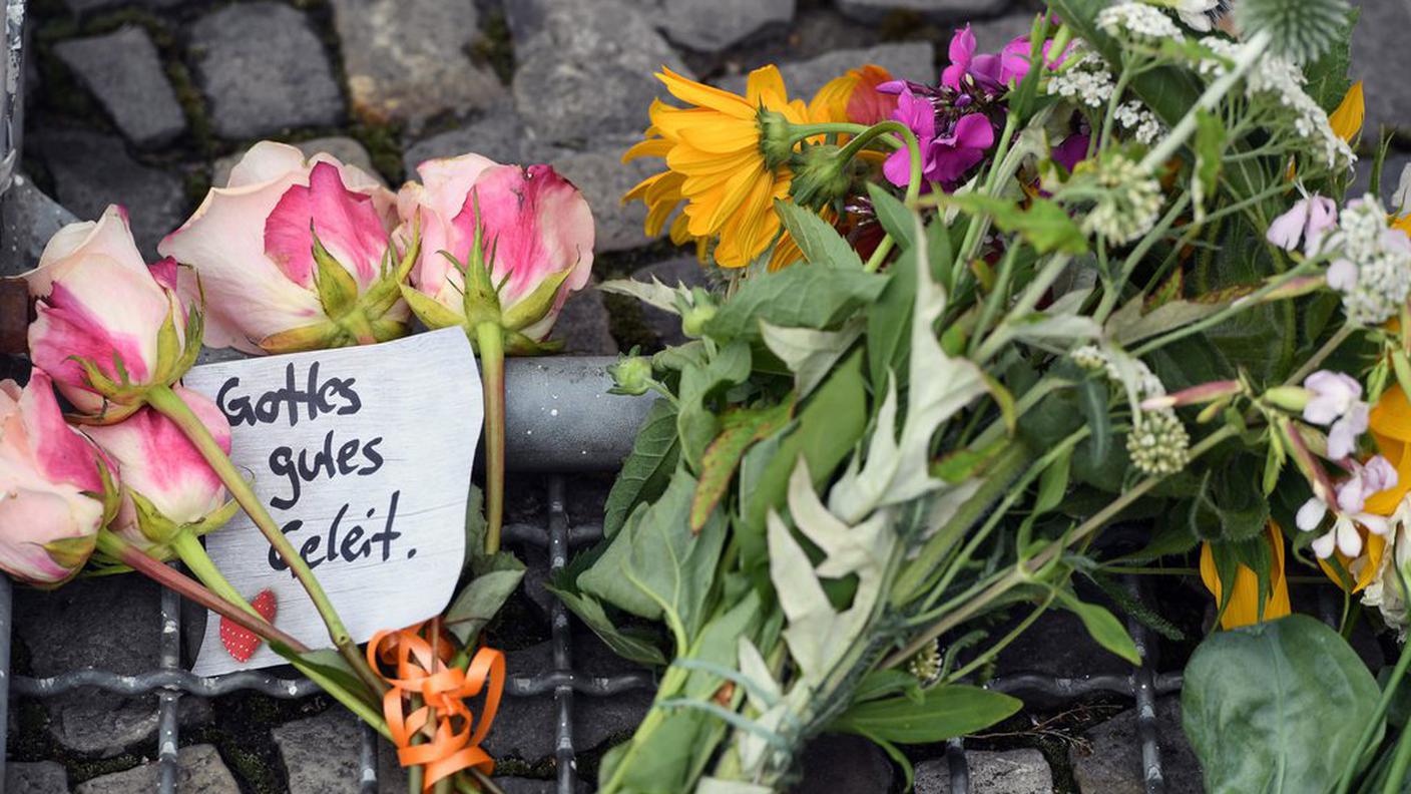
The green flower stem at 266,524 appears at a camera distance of 60 cm.
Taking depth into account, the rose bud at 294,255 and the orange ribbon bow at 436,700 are 13 cm apart.
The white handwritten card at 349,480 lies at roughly 63 cm from the camera.
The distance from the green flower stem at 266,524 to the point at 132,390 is 5 cm.
